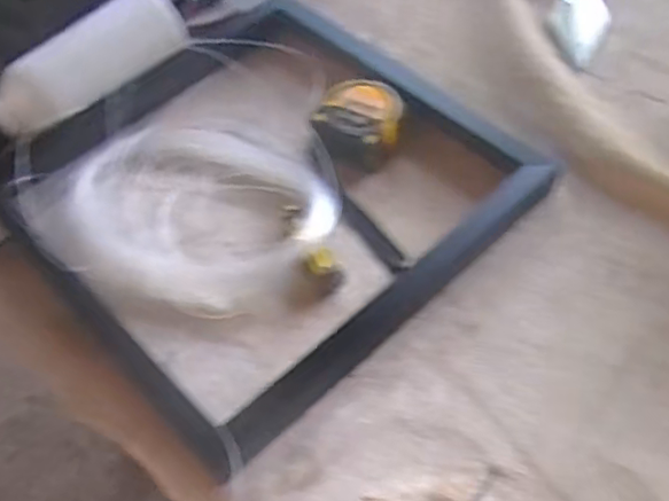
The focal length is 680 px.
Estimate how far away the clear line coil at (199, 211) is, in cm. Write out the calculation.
Edge pixels: (23, 213), (341, 213)
Physical size ≈ 24.9 cm
Size in pixels = 341 - 23 = 318 px
Depth = focal length · physical size / size in pixels = 680 · 24.9 / 318 = 53.2 cm
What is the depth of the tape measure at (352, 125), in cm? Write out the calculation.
Edge pixels: (311, 117), (402, 117)
Physical size ≈ 7.6 cm
Size in pixels = 402 - 311 = 91 px
Depth = focal length · physical size / size in pixels = 680 · 7.6 / 91 = 56.8 cm
